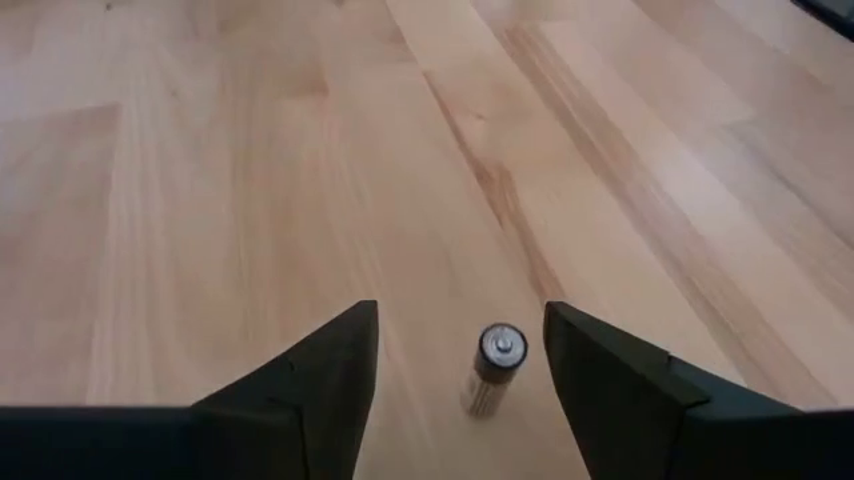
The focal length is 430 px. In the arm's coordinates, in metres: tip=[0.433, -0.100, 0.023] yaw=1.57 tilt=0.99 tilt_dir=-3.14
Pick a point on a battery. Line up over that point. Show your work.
Battery: at (502, 344)
Spot straight below the gripper: (464, 361)
Error right in the picture ≈ 0.005 m
Error up in the picture ≈ -0.014 m (measured parallel to the ground, though from here the point appears above the landing spot)
Picture right, in the arm's axes = (cos(yaw), sin(yaw)) = (cos(1.57), sin(1.57)) = (0.001, 1.000)
Picture up, in the arm's axes = (-sin(yaw), cos(yaw)) = (-1.000, 0.001)
Move = error right * picture right + error up * picture up = 0.005 * (0.001, 1.000) + (-0.014) * (-1.000, 0.001) = (0.014, 0.005) m
New position = tip + move = (0.433, -0.100) + (0.014, 0.005) = (0.447, -0.095) m
Distance to move = sqrt(0.014^2 + 0.005^2) = 0.015 m
Lined up already (within 0.02 m)? 0.015 < 0.02, so yes
